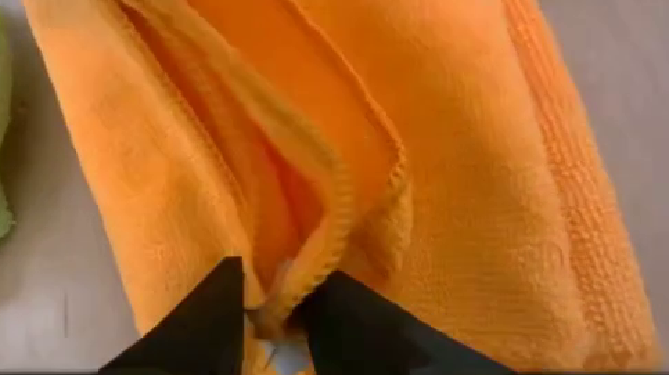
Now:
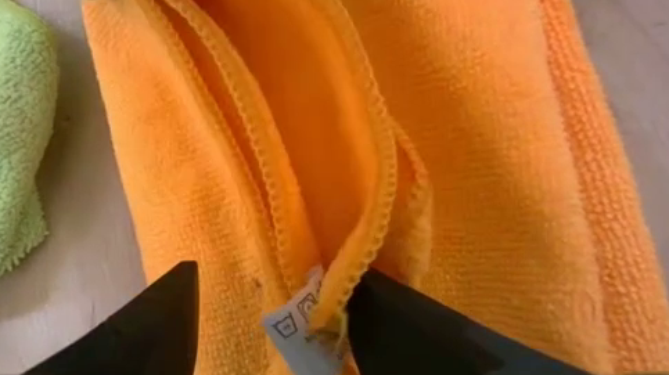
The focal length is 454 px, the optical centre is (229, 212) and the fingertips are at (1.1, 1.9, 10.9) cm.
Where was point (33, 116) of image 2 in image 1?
out of view
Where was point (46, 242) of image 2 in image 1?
[13, 233]
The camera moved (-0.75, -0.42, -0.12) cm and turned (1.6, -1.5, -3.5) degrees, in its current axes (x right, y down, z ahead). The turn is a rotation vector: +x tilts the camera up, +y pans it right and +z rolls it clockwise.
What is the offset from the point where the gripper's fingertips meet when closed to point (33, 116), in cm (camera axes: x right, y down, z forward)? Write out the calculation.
Same point in image 1: out of view, so can't triangulate
Depth ≈ 15.5 cm
Right of the camera = (x − centre x) × depth / focal length = (33 − 229) × 15.5 / 454 = -6.7 cm
Down from the camera = (y − centre y) × depth / focal length = (116 − 212) × 15.5 / 454 = -3.3 cm
From the fingertips = (right, down, depth) − fingertips = (-6.7, -3.3, 15.5) − (1.1, 1.9, 10.9) = (-7.8, -5.2, 4.6) cm
Between the fingers? no
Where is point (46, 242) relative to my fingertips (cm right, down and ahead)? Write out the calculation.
Same point in image 1: (13, 233)
Lens distortion: small
Corrected for the turn = (13, 233) rotated by (-1.6, 1.5, 3.5) degrees = (26, 233)
Shift in x = 26 − 46 = -20 px
Pixels from centre = 26 − 229 = -203 px
Depth = (focal length × move right − pixels from centre × move ahead) / shift = (454 × (-0.75) − (-203) × (-0.12)) / (-20) = (-340.5 − 24.36) / (-20) = -364.86 / (-20) = 18.2 cm
Right of the camera = (x − centre x) × depth / focal length = (46 − 229) × 18.2 / 454 = -7.3 cm
Down from the camera = (y − centre y) × depth / focal length = (242 − 212) × 18.2 / 454 = 1.2 cm
From the fingertips = (right, down, depth) − fingertips = (-7.3, 1.2, 18.2) − (1.1, 1.9, 10.9) = (-8.4, -0.7, 7.3) cm
Between the fingers? no
